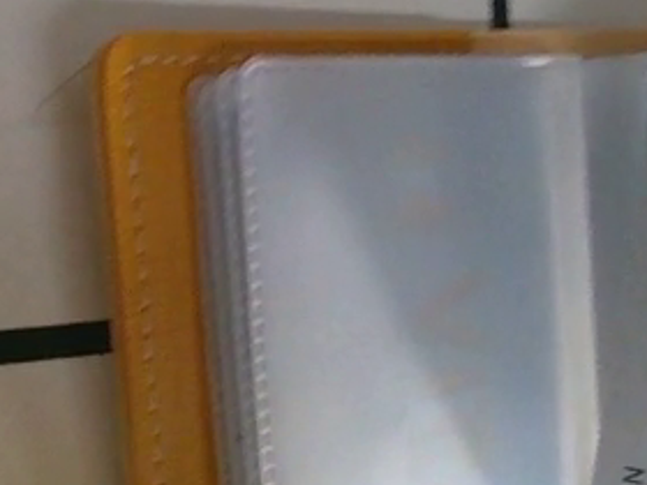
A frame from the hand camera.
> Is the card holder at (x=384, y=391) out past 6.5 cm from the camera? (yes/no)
Yes.
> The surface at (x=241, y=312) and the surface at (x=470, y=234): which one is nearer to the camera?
The surface at (x=241, y=312).
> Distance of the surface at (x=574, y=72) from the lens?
14.0 cm.
